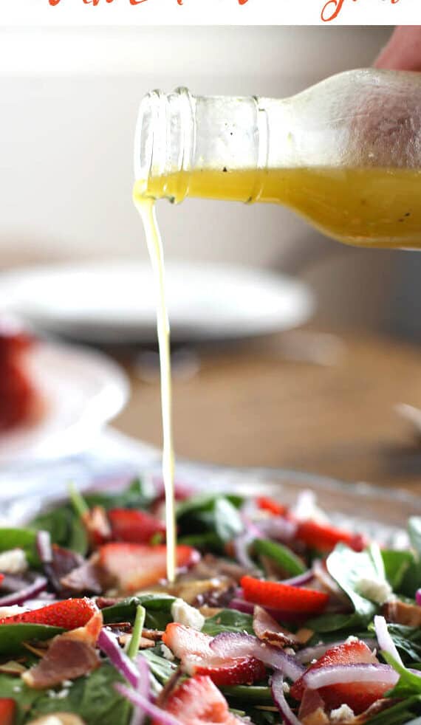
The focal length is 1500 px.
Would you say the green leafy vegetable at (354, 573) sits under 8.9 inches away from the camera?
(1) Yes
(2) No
(2) No

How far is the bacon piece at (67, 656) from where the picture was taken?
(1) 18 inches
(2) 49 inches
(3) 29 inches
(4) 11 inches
(1) 18 inches

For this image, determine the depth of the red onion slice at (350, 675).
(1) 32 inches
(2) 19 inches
(2) 19 inches

